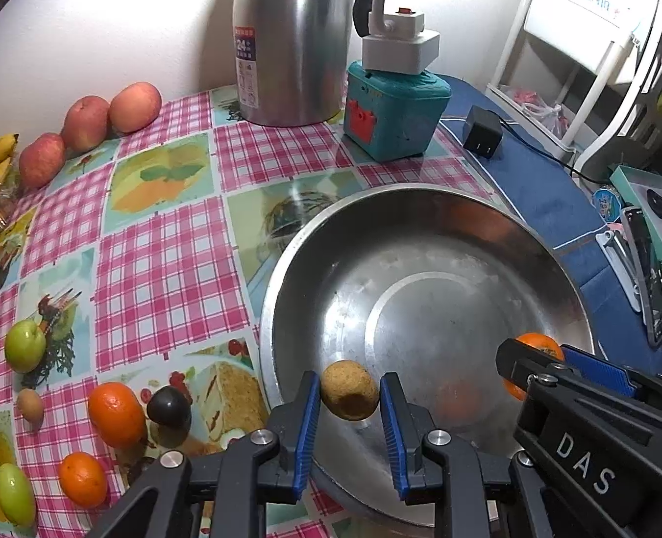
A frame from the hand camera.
### depth of point <303, 131>
(Unit: m) Return JSON.
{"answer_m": 0.30}

### How far back from the lens is point <524, 249> (m)? Return JSON.
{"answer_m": 0.21}

### depth from camera for point <487, 388>
(Unit: m) Return JSON.
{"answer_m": 0.17}

### Tell me which of point <441, 467> and point <166, 444> is more distant from the lens. Return JSON.
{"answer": "point <166, 444>"}

